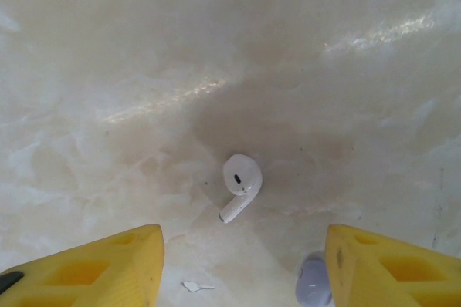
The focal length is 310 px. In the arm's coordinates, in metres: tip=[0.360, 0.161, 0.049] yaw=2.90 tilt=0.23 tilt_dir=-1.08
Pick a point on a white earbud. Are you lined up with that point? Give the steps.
White earbud: pixel (243, 177)
Spot straight below the gripper: (256, 188)
Offset right in the image ≈ -0.006 m
Offset up in the image ≈ 0.004 m
Image right, in the arm's axes = (cos(yaw), sin(yaw)) = (cos(2.90), sin(2.90)) = (-0.971, 0.239)
Image up, in the arm's axes = (-sin(yaw), cos(yaw)) = (-0.239, -0.971)
Move = offset right · image right + offset up · image up = -0.006 · (-0.971, 0.239) + 0.004 · (-0.239, -0.971) = (0.005, -0.005) m
Goal = tip + move = (0.360, 0.161) + (0.005, -0.005) = (0.365, 0.156) m
Length of the move = √(0.005² + (-0.005)²) = 0.007 m
Lined up (within 0.02 m)? 0.007 < 0.02, so yes
